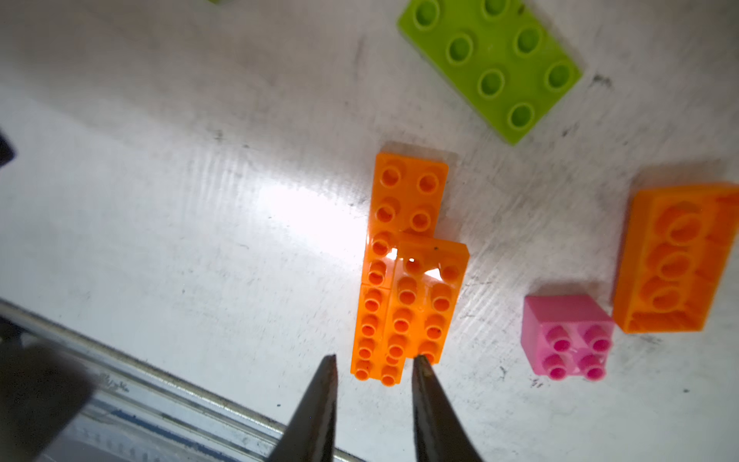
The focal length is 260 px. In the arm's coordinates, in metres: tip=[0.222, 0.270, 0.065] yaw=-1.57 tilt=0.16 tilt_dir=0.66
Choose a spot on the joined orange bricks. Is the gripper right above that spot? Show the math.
Joined orange bricks: pixel (408, 287)
Spot straight below the gripper: (384, 310)
Error right in the picture ~ 0.012 m
Error up in the picture ~ 0.016 m
Picture right, in the arm's axes = (cos(yaw), sin(yaw)) = (cos(-1.57), sin(-1.57)) = (0.001, -1.000)
Picture up, in the arm's axes = (-sin(yaw), cos(yaw)) = (1.000, 0.001)
Move = error right * picture right + error up * picture up = 0.012 * (0.001, -1.000) + 0.016 * (1.000, 0.001) = (0.016, -0.012) m
New position = tip + move = (0.222, 0.270) + (0.016, -0.012) = (0.238, 0.258) m
Distance to move = sqrt(0.016**2 + (-0.012)**2) = 0.02000 m
Lined up (within 0.02 m)? 0.02000 >= 0.02, so no
